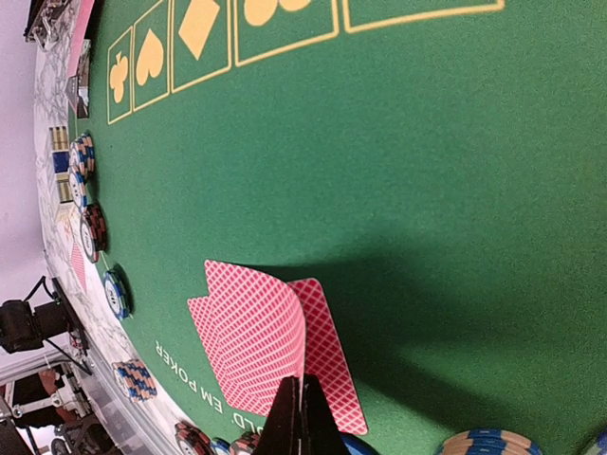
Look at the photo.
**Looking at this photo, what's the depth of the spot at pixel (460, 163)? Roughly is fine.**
68 millimetres

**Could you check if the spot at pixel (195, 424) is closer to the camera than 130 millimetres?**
No

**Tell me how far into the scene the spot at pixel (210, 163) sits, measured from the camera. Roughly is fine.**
125 millimetres

